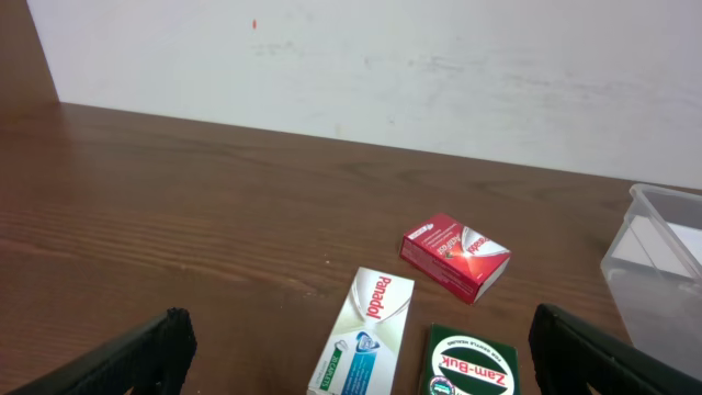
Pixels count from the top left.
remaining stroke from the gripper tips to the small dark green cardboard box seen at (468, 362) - 10.2 centimetres
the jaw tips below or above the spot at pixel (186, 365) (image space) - above
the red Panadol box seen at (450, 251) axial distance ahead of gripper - 21.5 centimetres
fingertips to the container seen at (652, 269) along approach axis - 17.2 centimetres
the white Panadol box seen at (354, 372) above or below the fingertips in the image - below
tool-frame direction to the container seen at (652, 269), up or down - down
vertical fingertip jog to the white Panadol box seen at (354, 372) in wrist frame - down 13.1 centimetres
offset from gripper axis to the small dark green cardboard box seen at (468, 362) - right 8.2 centimetres; down 14.1 centimetres
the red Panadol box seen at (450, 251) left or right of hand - right
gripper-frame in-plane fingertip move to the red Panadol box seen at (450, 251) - right 9.3 centimetres; down 12.5 centimetres
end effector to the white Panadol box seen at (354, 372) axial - 8.7 centimetres
